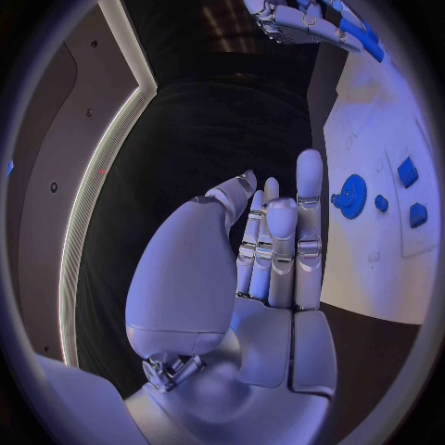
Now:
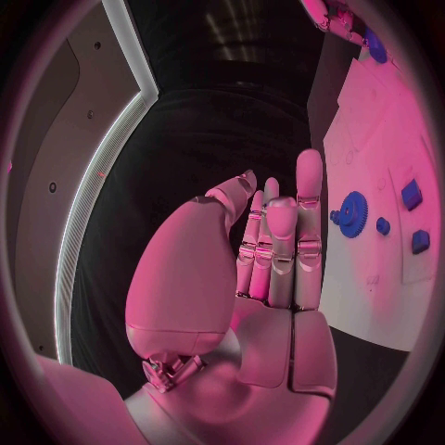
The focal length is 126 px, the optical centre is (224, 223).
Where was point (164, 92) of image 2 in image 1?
[163, 86]
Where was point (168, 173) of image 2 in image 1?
[169, 166]
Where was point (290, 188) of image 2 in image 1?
[291, 178]
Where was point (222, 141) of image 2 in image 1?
[222, 132]
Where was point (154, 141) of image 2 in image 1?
[154, 135]
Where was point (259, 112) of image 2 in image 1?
[258, 103]
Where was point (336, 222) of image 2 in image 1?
[336, 205]
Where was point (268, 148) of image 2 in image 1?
[268, 139]
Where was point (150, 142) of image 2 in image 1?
[150, 136]
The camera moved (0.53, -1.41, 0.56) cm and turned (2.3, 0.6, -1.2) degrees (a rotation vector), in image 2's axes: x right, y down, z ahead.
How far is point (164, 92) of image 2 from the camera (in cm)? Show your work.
Match in image 1: (163, 86)
Lens distortion: too large to triangulate
Depth by eye ~ 117.3 cm
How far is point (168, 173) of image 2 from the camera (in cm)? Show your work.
Match in image 1: (169, 166)
Lens distortion: too large to triangulate
Depth by eye ~ 75.9 cm
